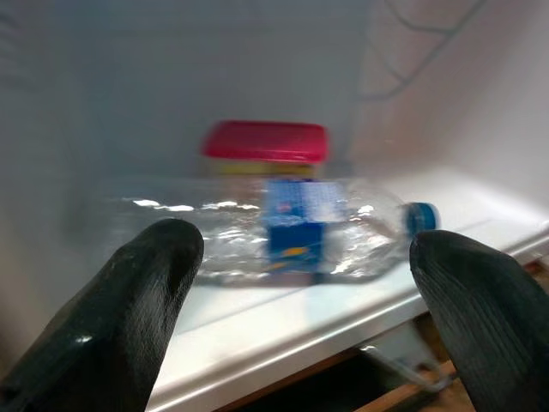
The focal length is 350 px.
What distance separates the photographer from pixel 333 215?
7.79 inches

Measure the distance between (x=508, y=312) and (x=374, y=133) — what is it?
351 mm

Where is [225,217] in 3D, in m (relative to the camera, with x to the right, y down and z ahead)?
(-0.032, 0.008, 0.214)

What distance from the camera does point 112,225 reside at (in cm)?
19.4

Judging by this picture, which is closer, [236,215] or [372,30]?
[236,215]

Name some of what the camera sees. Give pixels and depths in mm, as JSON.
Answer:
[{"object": "bottle", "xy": [283, 227], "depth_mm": 192}]

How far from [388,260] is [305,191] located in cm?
7.6

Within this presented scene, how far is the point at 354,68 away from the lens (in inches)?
13.70

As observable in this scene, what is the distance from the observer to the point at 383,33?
1.122 feet

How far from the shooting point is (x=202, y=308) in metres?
0.200

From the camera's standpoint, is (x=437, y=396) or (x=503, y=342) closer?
(x=503, y=342)

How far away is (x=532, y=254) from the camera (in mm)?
263

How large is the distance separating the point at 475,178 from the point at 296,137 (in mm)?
189

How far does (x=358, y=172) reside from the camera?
1.153 ft

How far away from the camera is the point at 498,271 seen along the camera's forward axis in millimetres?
68

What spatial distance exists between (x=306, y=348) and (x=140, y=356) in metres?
0.135

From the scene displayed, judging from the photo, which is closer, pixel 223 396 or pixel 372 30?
pixel 223 396

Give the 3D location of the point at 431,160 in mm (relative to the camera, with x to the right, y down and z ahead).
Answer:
(161, -46, 361)
